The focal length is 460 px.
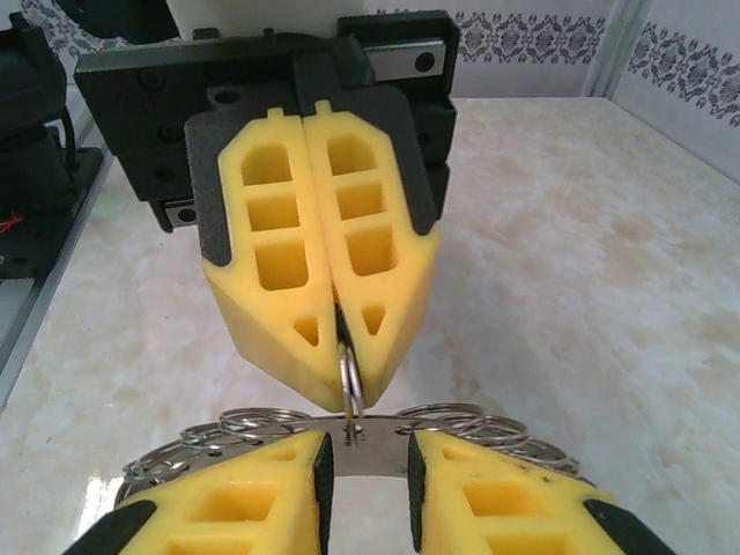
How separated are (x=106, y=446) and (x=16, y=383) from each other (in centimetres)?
7.9

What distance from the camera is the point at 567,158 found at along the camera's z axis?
55.2 centimetres

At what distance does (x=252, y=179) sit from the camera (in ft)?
0.341

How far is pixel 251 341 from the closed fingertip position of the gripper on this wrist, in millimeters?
35

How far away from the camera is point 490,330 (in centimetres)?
33.1

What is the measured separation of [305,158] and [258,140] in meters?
0.012

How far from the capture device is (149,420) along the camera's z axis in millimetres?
259

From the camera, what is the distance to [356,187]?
102mm

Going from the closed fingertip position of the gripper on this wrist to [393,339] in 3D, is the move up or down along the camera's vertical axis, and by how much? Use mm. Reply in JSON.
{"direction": "up", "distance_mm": 24}

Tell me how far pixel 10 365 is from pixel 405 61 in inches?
11.79

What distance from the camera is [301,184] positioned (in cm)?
10.0

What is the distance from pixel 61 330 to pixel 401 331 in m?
0.298

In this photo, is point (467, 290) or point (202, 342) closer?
point (202, 342)

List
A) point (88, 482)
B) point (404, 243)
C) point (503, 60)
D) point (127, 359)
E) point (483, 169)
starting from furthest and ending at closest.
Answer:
point (503, 60)
point (483, 169)
point (127, 359)
point (88, 482)
point (404, 243)

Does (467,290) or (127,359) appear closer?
(127,359)

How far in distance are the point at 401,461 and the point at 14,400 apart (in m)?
0.261

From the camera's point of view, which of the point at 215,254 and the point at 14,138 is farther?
the point at 14,138

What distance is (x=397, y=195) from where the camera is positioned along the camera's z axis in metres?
0.102

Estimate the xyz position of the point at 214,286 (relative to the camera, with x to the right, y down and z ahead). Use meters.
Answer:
(-0.032, 0.001, 0.093)

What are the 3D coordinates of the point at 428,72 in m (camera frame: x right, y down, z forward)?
(0.018, -0.065, 0.139)

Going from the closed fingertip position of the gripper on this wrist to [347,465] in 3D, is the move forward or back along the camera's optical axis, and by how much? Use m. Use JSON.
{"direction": "forward", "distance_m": 0.022}

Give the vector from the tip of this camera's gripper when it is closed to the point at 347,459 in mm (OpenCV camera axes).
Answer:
(-6, 9, 21)

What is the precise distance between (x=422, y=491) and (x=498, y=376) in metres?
0.240

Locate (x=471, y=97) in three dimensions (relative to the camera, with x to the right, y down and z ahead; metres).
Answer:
(0.151, -0.277, 0.680)

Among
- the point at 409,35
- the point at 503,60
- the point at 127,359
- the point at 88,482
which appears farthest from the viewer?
the point at 503,60

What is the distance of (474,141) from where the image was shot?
0.571 m

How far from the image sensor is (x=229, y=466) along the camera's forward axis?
0.074m
